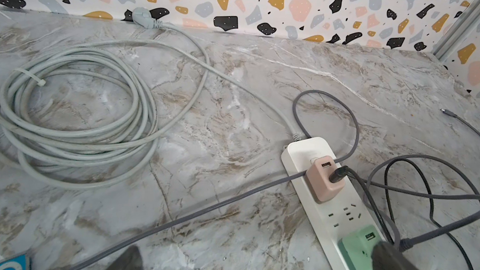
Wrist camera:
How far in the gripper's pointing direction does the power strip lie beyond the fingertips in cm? Around 17.2 centimeters.
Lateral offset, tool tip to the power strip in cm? Right 10.4 centimeters.
